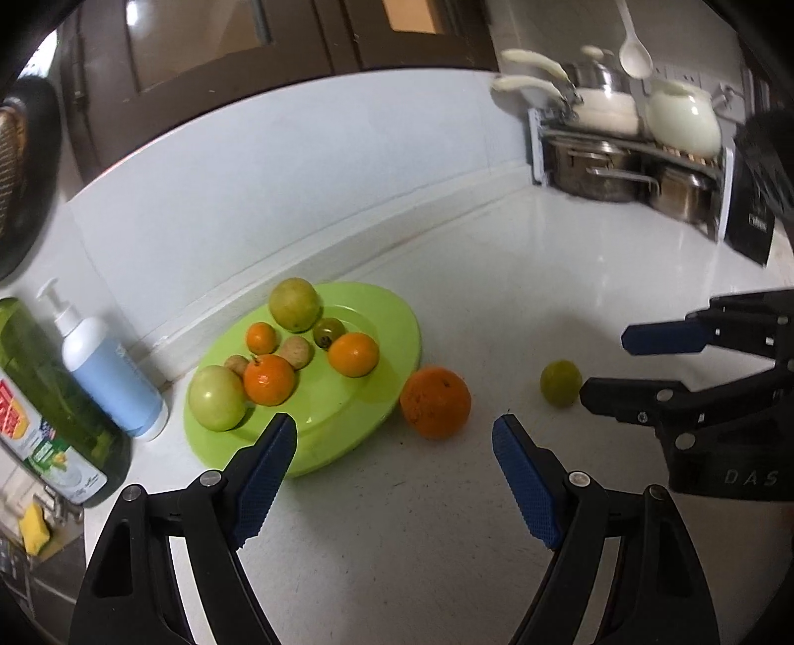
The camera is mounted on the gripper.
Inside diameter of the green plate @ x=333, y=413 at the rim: 19.5 cm
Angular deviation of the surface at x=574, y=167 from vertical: 6 deg
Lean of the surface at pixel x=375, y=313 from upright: 70 deg
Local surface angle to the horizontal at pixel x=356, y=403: 18 deg
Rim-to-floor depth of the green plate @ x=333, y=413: 1.5 cm
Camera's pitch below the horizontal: 37 deg
